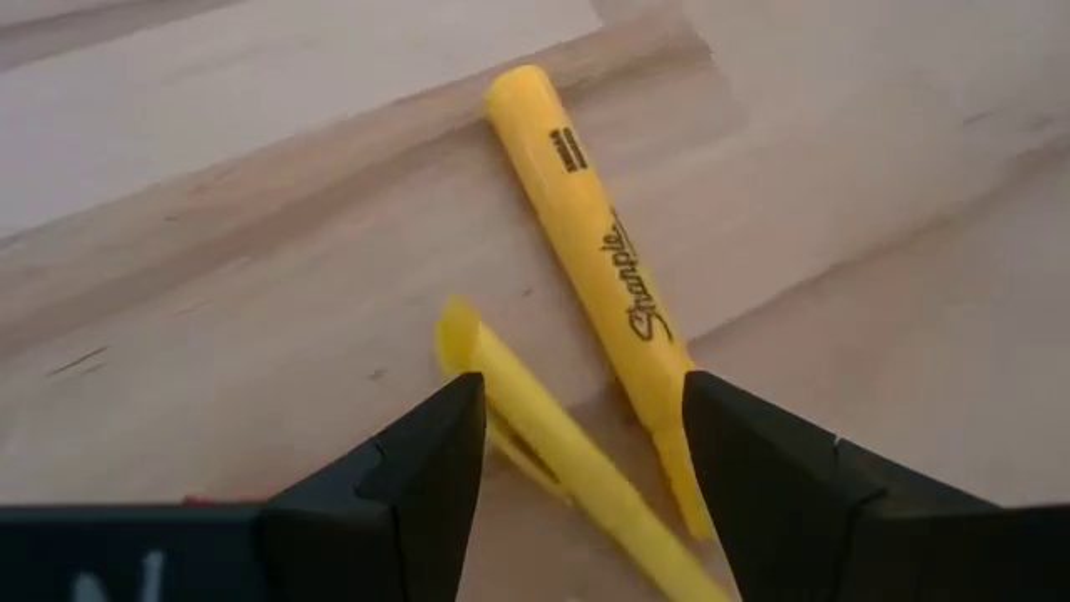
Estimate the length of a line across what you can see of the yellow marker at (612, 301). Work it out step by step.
Real size ≈ 1.6 cm
Endpoints: (588, 314), (651, 283)
Size in the image = √((651 − 588)² + (314 − 283)²) = 70 px
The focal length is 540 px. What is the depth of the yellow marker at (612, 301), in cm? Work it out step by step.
Distance = focal length × real size / size in the image = 540 × 1.6 / 70 = 12.3 cm
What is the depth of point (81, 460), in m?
0.12
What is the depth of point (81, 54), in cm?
13.7
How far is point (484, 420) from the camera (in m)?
0.11
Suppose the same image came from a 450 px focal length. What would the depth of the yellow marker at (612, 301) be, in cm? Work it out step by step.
Distance = focal length × real size / size in the image = 450 × 1.6 / 70 = 10.3 cm
